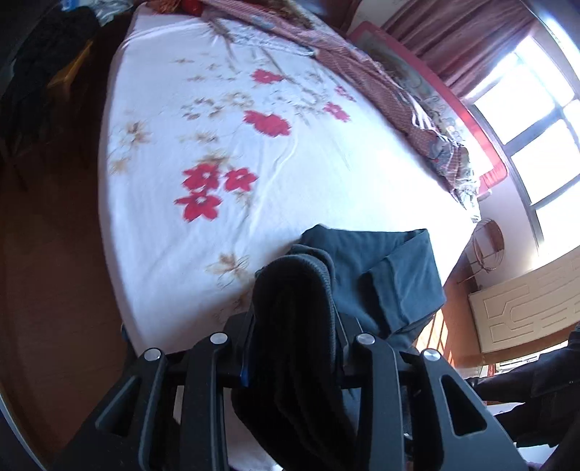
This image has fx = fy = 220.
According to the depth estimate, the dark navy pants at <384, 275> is thirty-five centimetres from the camera.
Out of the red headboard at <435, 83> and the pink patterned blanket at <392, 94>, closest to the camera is the pink patterned blanket.
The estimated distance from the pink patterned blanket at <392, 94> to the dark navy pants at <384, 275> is eighty-nine centimetres.
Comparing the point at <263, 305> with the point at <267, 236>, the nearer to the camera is the point at <263, 305>.
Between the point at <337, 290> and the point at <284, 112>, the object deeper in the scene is the point at <284, 112>.
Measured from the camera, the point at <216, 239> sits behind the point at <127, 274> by seven centimetres.
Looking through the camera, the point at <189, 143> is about twenty-nine centimetres away.
